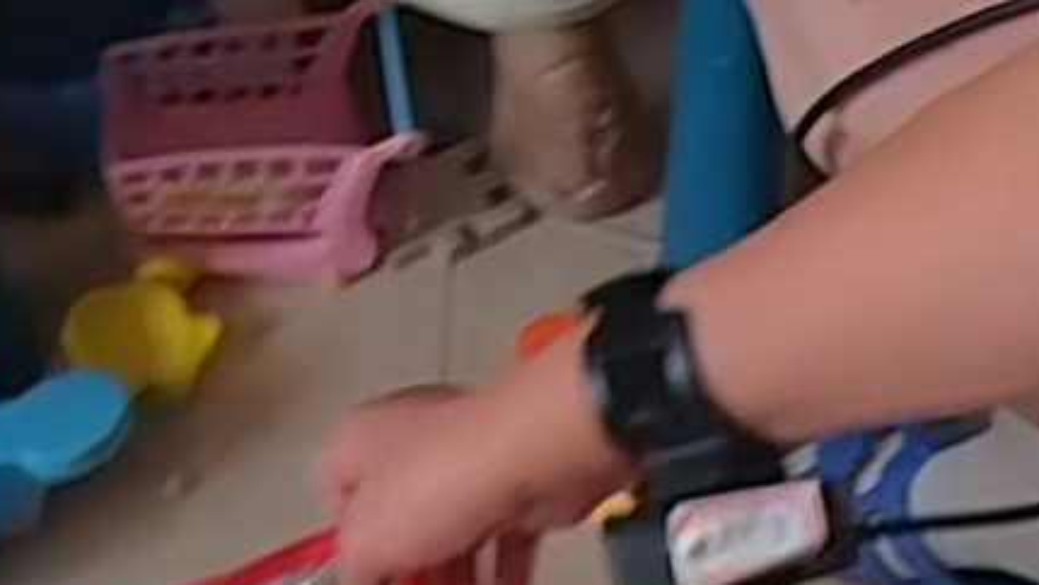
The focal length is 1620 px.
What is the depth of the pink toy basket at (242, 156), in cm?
96.5
